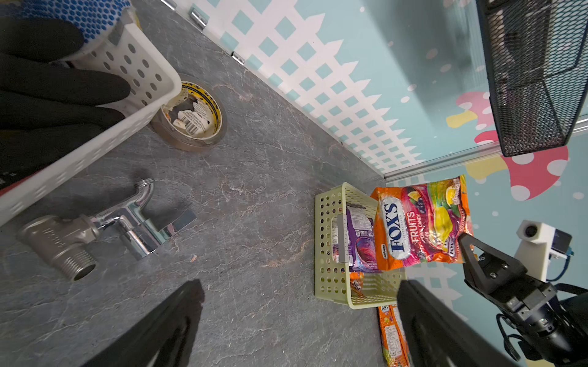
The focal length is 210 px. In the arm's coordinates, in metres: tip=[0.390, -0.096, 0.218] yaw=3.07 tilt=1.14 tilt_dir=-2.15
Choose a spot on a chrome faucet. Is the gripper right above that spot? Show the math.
Chrome faucet: at (58, 237)
Spot straight below the gripper: (159, 288)
Gap right in the picture ≈ -0.088 m
Gap up in the picture ≈ 0.035 m
Picture right, in the arm's axes = (cos(yaw), sin(yaw)) = (cos(3.07), sin(3.07)) = (-0.997, 0.072)
Picture up, in the arm's axes = (-sin(yaw), cos(yaw)) = (-0.072, -0.997)
Move = gap right × picture right + gap up × picture up = -0.088 × (-0.997, 0.072) + 0.035 × (-0.072, -0.997) = (0.085, -0.041) m
Goal = tip + move = (0.390, -0.096) + (0.085, -0.041) = (0.475, -0.137) m
Length of the move = √(0.085² + (-0.041)²) = 0.094 m
Lined up (within 0.02 m)? 0.094 ≥ 0.02, so no
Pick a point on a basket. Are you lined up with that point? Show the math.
Basket: at (331, 273)
Spot straight below the gripper: (159, 288)
Gap right in the picture ≈ 0.260 m
Gap up in the picture ≈ 0.021 m
Picture right, in the arm's axes = (cos(yaw), sin(yaw)) = (cos(3.07), sin(3.07)) = (-0.997, 0.072)
Picture up, in the arm's axes = (-sin(yaw), cos(yaw)) = (-0.072, -0.997)
Move = gap right × picture right + gap up × picture up = 0.260 × (-0.997, 0.072) + 0.021 × (-0.072, -0.997) = (-0.261, -0.002) m
Goal = tip + move = (0.390, -0.096) + (-0.261, -0.002) = (0.129, -0.098) m
Length of the move = √((-0.261)² + (-0.002)²) = 0.261 m
Lined up (within 0.02 m)? 0.261 ≥ 0.02, so no
